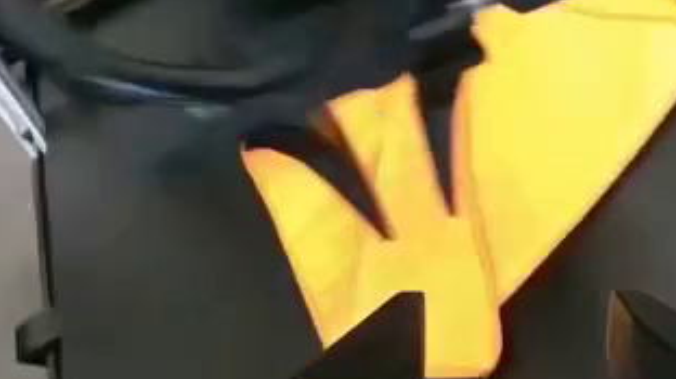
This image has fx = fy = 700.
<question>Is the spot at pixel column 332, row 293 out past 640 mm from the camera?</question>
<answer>No</answer>
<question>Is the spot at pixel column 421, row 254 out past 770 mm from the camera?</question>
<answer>No</answer>
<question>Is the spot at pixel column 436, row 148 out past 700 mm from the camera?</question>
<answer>No</answer>
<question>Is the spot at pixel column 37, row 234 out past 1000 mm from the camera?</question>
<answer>No</answer>
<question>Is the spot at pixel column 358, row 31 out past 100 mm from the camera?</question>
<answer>Yes</answer>
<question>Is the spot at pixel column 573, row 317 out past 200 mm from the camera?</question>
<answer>Yes</answer>
